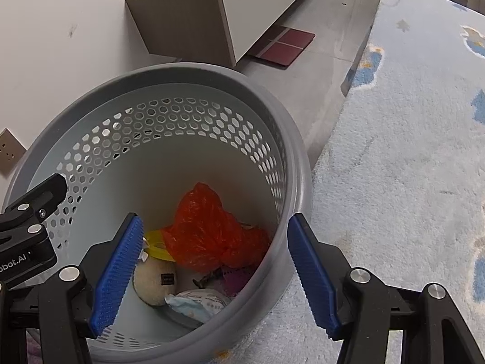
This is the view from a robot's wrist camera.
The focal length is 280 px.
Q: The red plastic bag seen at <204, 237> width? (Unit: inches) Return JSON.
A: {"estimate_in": 4.3}
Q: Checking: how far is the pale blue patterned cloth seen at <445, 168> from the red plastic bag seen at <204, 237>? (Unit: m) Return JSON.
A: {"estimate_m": 0.274}
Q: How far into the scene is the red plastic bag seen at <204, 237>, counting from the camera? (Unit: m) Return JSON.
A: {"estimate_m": 0.334}
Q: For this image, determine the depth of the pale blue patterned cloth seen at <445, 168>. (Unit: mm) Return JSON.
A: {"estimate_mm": 154}
